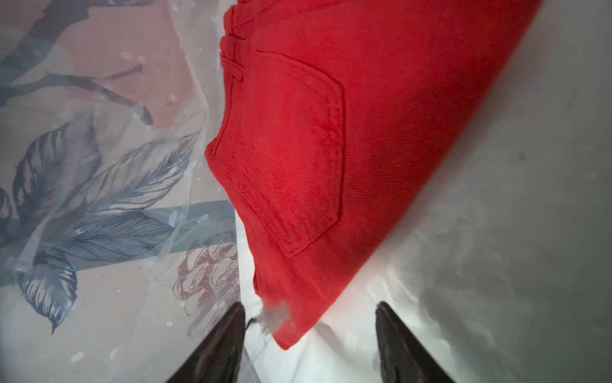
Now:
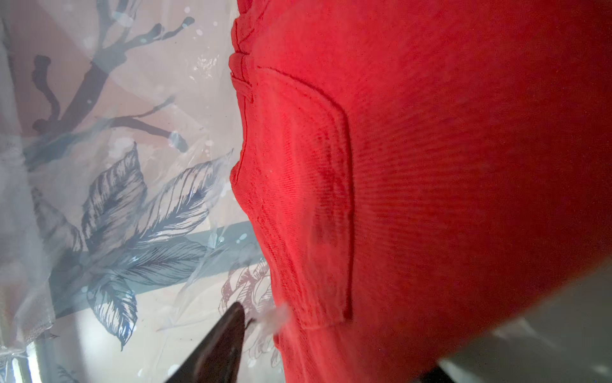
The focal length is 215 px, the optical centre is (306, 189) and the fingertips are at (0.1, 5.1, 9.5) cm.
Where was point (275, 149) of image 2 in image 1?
[269, 119]
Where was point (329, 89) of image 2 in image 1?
[331, 71]
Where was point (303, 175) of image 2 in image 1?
[303, 131]
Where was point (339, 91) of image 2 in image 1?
[339, 73]
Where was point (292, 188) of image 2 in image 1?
[285, 148]
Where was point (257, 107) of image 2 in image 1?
[248, 86]
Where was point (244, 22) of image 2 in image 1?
[243, 11]
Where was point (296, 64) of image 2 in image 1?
[304, 53]
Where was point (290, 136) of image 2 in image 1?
[290, 105]
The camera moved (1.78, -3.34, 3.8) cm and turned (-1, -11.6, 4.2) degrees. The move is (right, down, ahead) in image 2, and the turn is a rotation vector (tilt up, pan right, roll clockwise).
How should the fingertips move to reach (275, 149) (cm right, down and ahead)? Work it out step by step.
Match in image 1: (269, 119)
Lens distortion: small, but non-square pixels can throw off triangulation
Estimated depth ≈ 14.1 cm
Right of the camera = (x − centre x) × depth ÷ focal length = (275 − 306) × 14.1 ÷ 215 = -2.0 cm
Down from the camera = (y − centre y) × depth ÷ focal length = (149 − 189) × 14.1 ÷ 215 = -2.6 cm
Offset = (right, down, depth) − fingertips = (-2.0, -2.6, 14.1) − (0.1, 5.1, 9.5) = (-2.1, -7.7, 4.6) cm
Is that point where the fingertips would close? no
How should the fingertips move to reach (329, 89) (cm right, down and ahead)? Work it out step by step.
Match in image 1: (331, 71)
Lens distortion: small, but non-square pixels can throw off triangulation
Estimated depth ≈ 8.5 cm
Right of the camera ≈ 0.9 cm
Down from the camera ≈ -3.7 cm
Offset = (right, down, depth) − fingertips = (0.9, -3.7, 8.5) − (0.1, 5.1, 9.5) = (0.8, -8.8, -1.0) cm
Is that point where the fingertips would close? no
